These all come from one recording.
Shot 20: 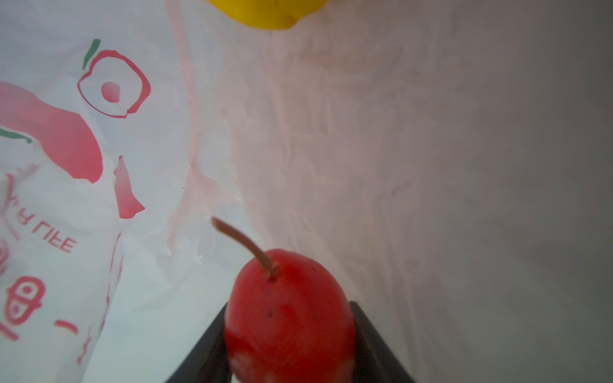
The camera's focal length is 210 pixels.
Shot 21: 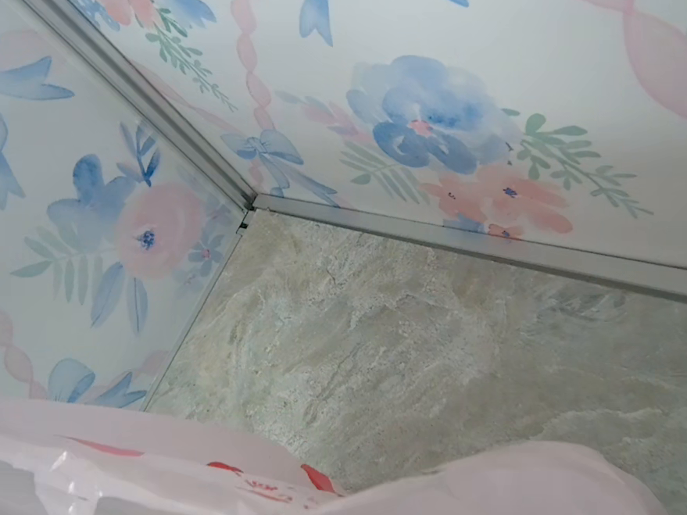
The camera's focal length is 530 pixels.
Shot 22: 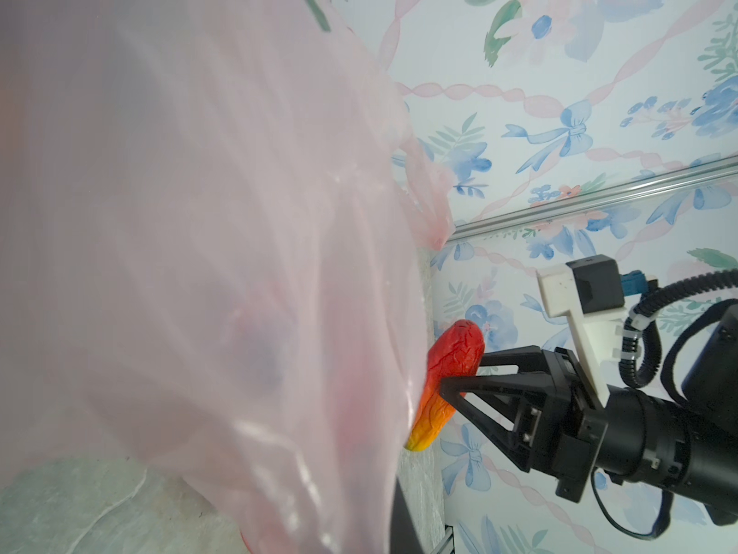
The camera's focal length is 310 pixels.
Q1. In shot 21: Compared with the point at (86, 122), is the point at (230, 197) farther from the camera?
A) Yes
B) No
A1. A

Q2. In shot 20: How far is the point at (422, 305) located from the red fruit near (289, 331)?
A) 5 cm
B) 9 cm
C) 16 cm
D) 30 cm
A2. B

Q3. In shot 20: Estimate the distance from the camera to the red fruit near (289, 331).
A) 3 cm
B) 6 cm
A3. B

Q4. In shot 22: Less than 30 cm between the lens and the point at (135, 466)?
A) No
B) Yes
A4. B

